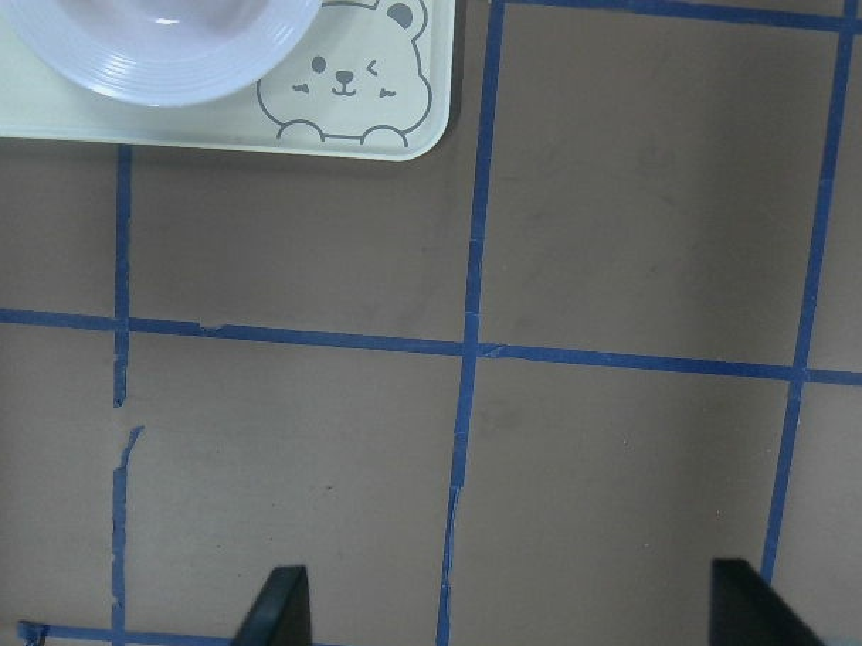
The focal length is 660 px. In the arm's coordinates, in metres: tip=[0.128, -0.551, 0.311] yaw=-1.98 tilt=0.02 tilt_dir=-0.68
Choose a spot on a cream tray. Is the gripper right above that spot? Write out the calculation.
Cream tray: pixel (214, 128)
Where the gripper would land: (472, 388)
Gap right in the picture ≈ -0.172 m
Gap up in the picture ≈ 0.181 m
Picture right, in the arm's axes = (cos(yaw), sin(yaw)) = (cos(-1.98), sin(-1.98)) = (-0.398, -0.917)
Picture up, in the arm's axes = (-sin(yaw), cos(yaw)) = (0.917, -0.398)
Move = gap right × picture right + gap up × picture up = -0.172 × (-0.398, -0.917) + 0.181 × (0.917, -0.398) = (0.234, 0.086) m
Goal = tip + move = (0.128, -0.551) + (0.234, 0.086) = (0.362, -0.465) m
Distance to move = √(0.234² + 0.086²) = 0.249 m
Lined up (within 0.02 m)? 0.249 ≥ 0.02, so no
